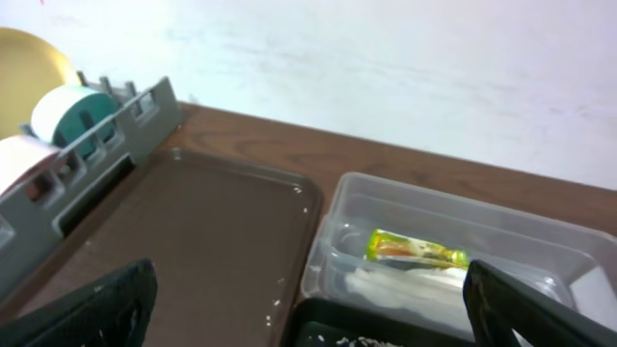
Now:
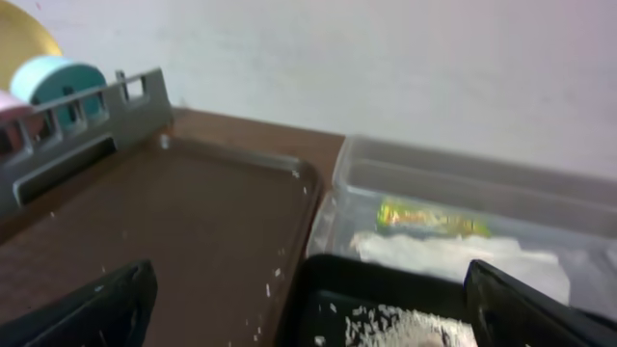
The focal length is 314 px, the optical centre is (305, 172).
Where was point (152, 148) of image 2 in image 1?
[166, 162]
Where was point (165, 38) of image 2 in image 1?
[169, 37]
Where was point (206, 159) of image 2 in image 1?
[216, 173]
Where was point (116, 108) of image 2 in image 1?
[129, 128]
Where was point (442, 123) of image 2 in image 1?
[444, 129]
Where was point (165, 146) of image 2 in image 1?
[178, 159]
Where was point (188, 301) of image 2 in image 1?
[205, 331]
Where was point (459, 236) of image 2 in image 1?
[437, 268]
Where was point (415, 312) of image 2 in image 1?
[388, 344]
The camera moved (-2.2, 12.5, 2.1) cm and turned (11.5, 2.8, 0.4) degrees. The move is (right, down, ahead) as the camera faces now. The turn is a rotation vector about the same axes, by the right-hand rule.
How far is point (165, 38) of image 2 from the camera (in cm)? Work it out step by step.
In image 1: (169, 37)
Lens distortion: small
With the camera's turn undone = (169, 37) rotated by (-11.5, -2.8, -0.4) degrees = (159, 105)
Shift in y = 105 − 38 = 67 px
Pixels from centre = 105 − 172 = -67 px
Depth = (focal length × move down − pixels from centre × move ahead) / shift = (314 × 12.5 − (-67) × 2.1) / 67 = (3925 − (-140.7)) / 67 = 4065.7 / 67 = 60.7 cm
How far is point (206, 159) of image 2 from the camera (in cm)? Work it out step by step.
In image 1: (216, 173)
Lens distortion: small
With the camera's turn undone = (216, 173) rotated by (-11.5, -2.8, -0.4) degrees = (197, 238)
Shift in y = 238 − 159 = 79 px
Pixels from centre = 238 − 172 = 66 px
Depth = (focal length × move down − pixels from centre × move ahead) / shift = (314 × 12.5 − 66 × 2.1) / 79 = (3925 − 138.6) / 79 = 3786.4 / 79 = 47.9 cm
